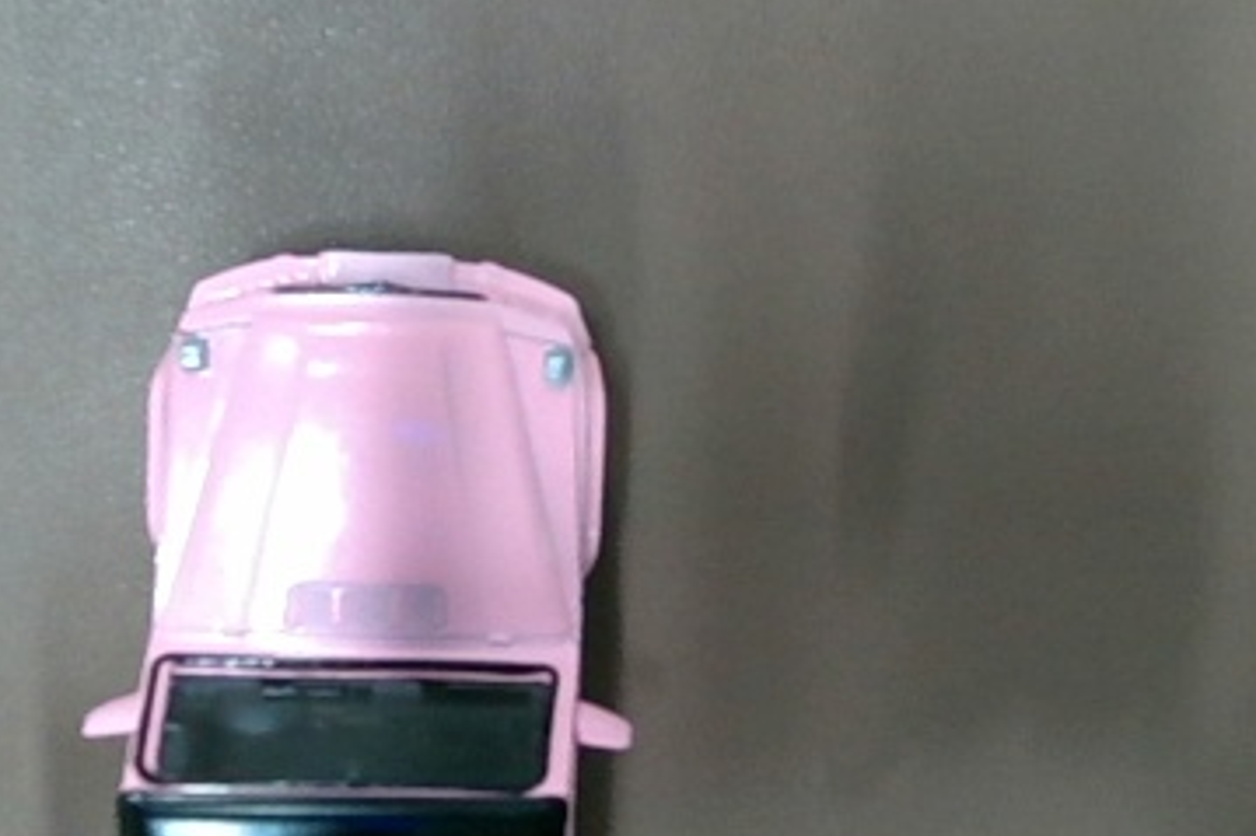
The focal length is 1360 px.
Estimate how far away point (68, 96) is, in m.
0.162
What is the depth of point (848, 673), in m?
0.176
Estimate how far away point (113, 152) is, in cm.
16.3
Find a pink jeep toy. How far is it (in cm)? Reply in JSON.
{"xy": [355, 722], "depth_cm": 13.3}
